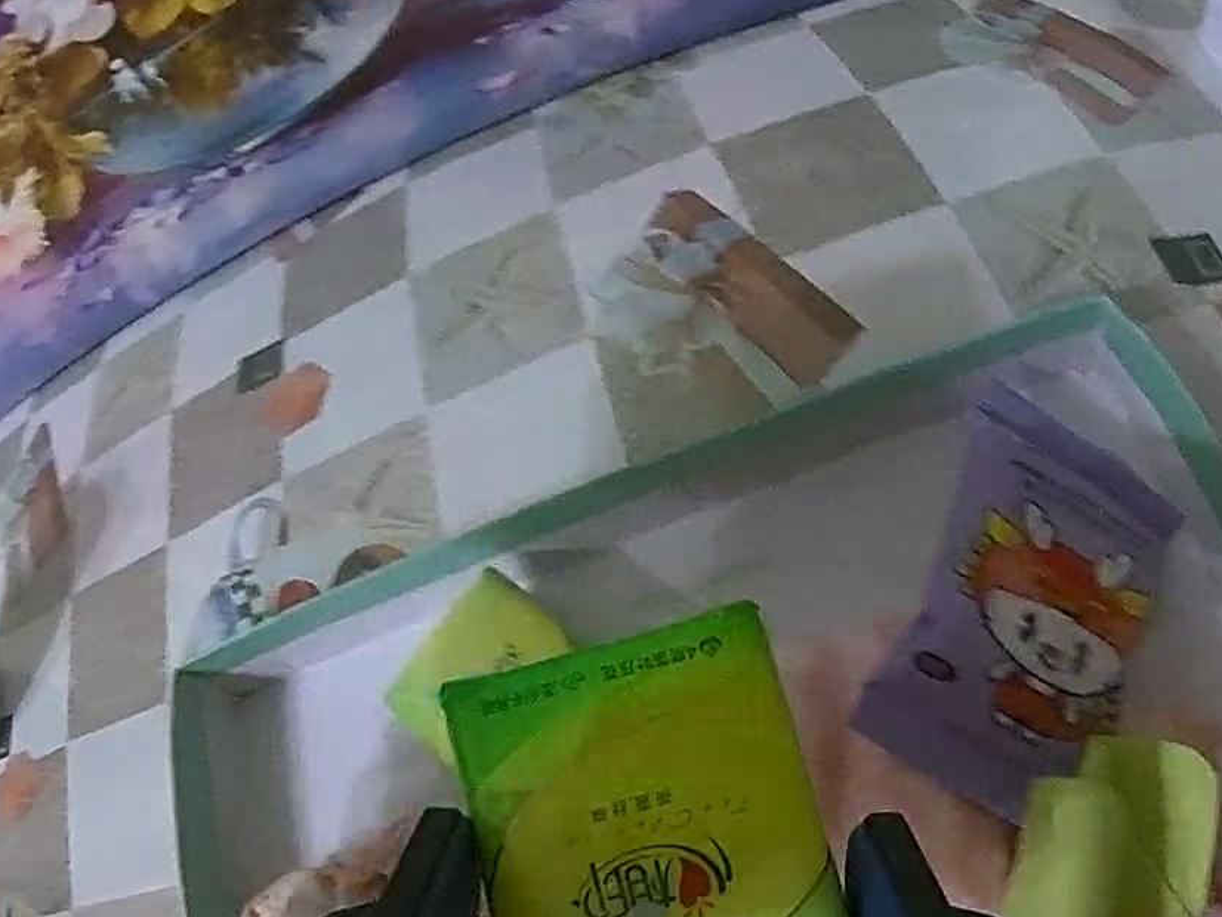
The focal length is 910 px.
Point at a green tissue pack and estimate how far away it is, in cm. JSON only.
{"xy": [657, 865], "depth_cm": 11.1}
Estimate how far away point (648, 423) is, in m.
0.27
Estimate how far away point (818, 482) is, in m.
0.24
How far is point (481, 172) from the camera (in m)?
0.34
